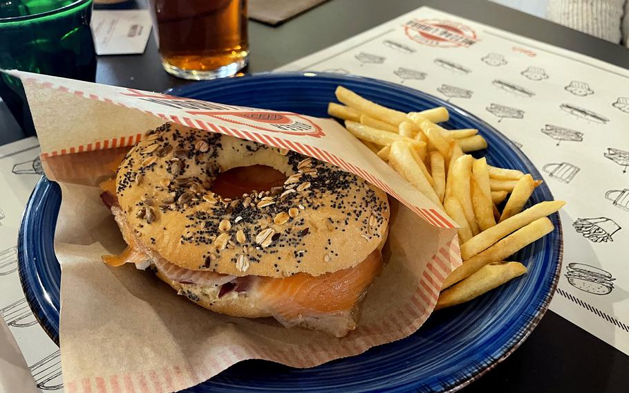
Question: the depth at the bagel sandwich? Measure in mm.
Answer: 313 mm

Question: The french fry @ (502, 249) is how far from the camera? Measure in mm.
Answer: 320 mm

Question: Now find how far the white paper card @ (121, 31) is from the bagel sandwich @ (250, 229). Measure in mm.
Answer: 314 mm

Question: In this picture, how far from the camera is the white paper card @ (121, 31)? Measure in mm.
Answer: 565 mm

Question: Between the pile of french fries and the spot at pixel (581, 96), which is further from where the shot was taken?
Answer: the spot at pixel (581, 96)

